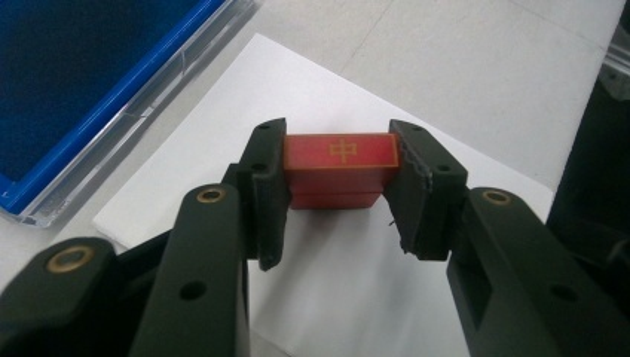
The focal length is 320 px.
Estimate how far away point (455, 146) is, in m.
0.14
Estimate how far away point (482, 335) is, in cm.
6.4
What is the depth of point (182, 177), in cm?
12.7
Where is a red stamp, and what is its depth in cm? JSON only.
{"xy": [339, 170], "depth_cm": 8.0}
